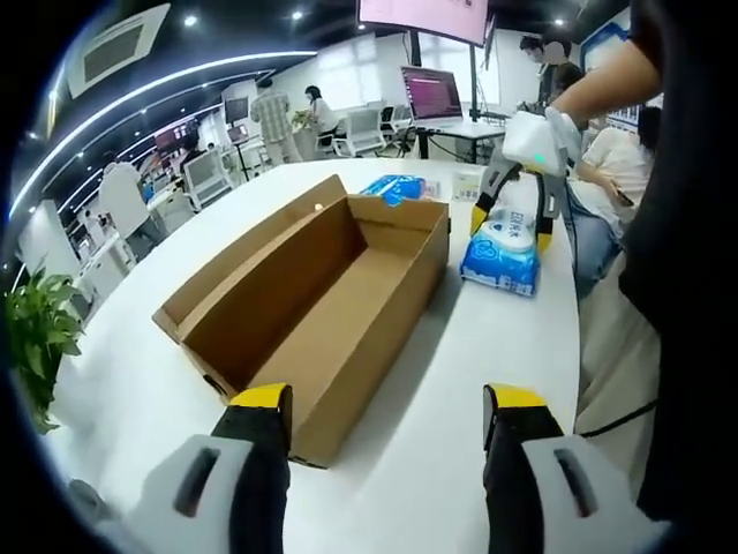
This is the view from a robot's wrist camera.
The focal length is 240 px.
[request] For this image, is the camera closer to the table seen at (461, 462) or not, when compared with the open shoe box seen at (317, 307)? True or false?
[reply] True
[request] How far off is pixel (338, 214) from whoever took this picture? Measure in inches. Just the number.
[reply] 12.9
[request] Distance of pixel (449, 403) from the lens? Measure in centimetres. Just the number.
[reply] 19.6
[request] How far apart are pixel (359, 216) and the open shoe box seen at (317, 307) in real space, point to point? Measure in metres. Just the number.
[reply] 0.143
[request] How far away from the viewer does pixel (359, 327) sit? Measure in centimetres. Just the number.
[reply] 27.1
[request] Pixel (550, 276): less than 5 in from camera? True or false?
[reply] False
